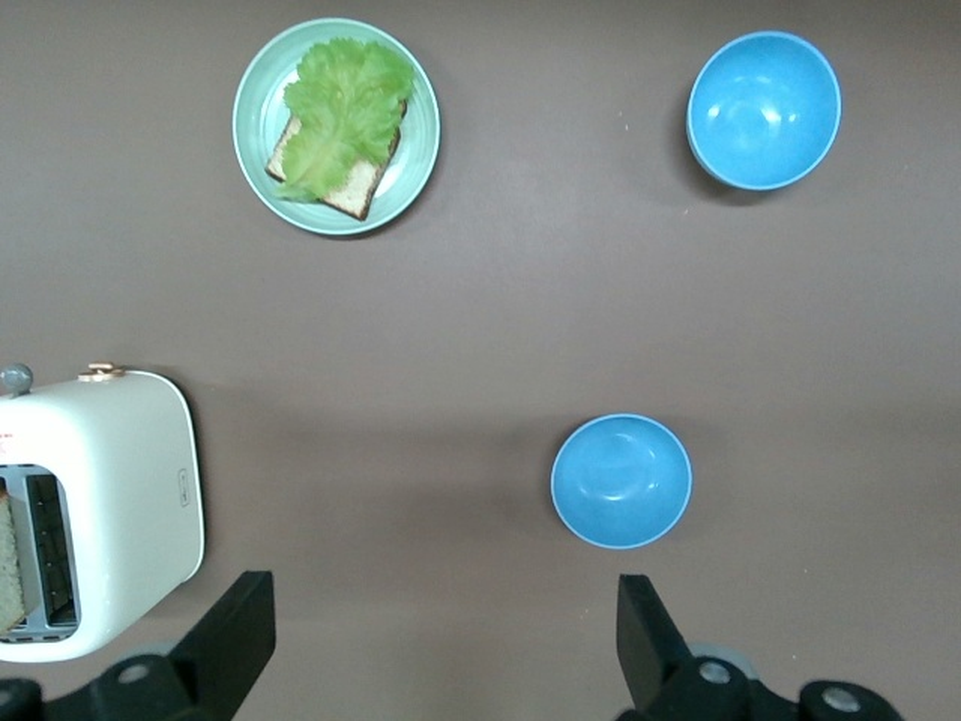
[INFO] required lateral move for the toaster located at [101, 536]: left
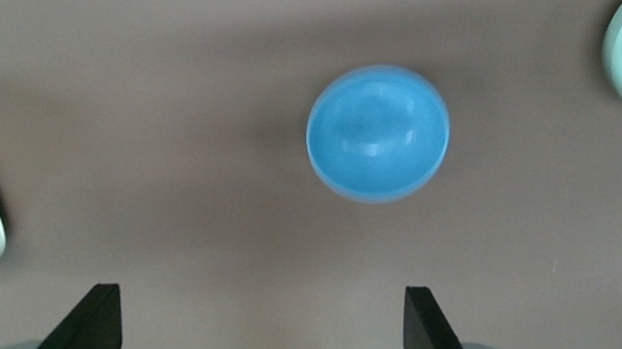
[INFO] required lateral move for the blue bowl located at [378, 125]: right
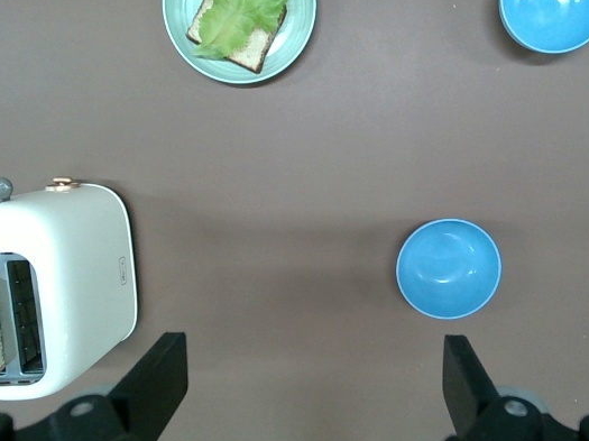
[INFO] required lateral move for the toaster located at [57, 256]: left
